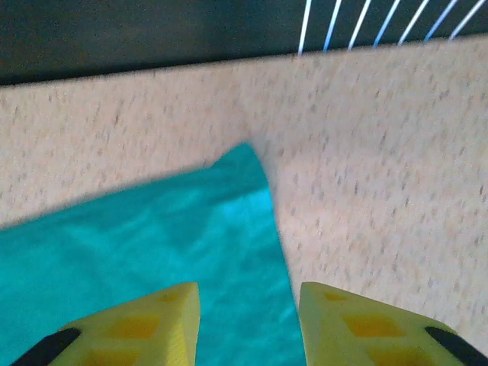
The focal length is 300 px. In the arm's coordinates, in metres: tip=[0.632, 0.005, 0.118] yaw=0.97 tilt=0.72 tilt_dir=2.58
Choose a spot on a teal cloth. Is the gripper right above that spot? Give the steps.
Teal cloth: pixel (200, 226)
Spot straight below the gripper: (254, 281)
Error right in the image ≈ -0.033 m
Error up in the image ≈ 0.034 m
Image right, in the arm's axes = (cos(yaw), sin(yaw)) = (cos(0.97), sin(0.97)) = (0.565, 0.825)
Image up, in the arm's axes = (-sin(yaw), cos(yaw)) = (-0.825, 0.565)
Move = error right × image right + error up × image up = -0.033 × (0.565, 0.825) + 0.034 × (-0.825, 0.565) = (-0.047, -0.008) m
Target = tip + move = (0.632, 0.005) + (-0.047, -0.008) = (0.585, -0.003) m
Length of the move = √((-0.047)² + (-0.008)²) = 0.048 m
Lined up (within 0.02 m)? 0.048 ≥ 0.02, so no
